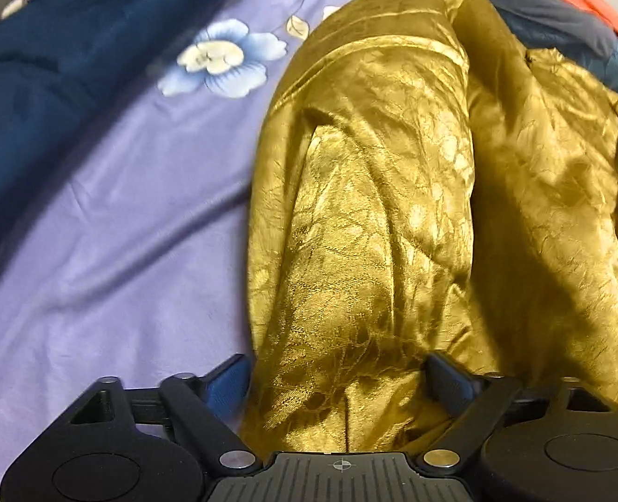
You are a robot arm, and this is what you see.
What's the depth of the spot at (224, 375) in this frame? Answer: around 11.2 centimetres
What's the depth of the spot at (187, 35) in this frame? Answer: around 28.5 centimetres
What's the depth of the spot at (167, 335) in this frame? Answer: around 16.6 centimetres
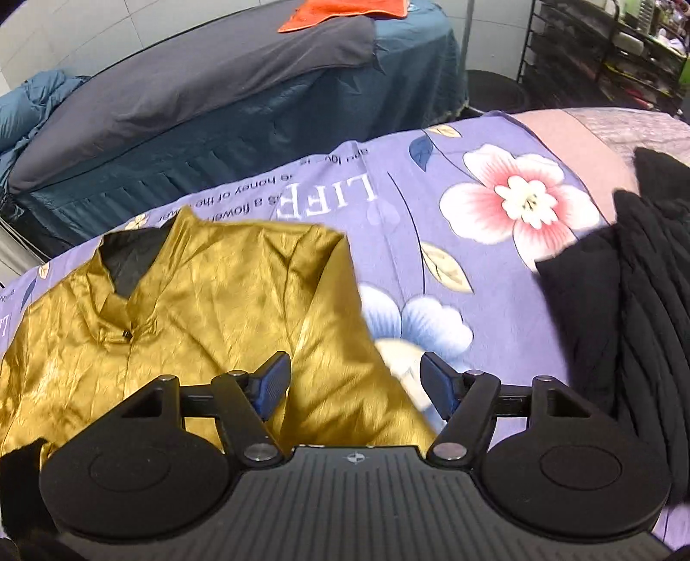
What's the depth of the spot at (415, 12) in this frame? Answer: around 47.3 centimetres
What's the depth of the spot at (113, 206) in this frame? Answer: around 78.2 centimetres
What's the depth of the spot at (351, 196) in this frame? Answer: around 30.2 centimetres
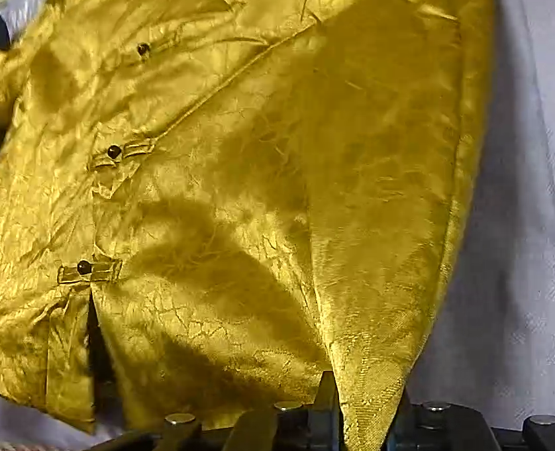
What's the depth of the spot at (489, 202) in this frame? Answer: around 18.7 centimetres
What's the depth of the spot at (508, 258) in this frame? Answer: around 17.6 centimetres
What's the depth of the spot at (285, 438) in this frame? Answer: around 8.8 centimetres
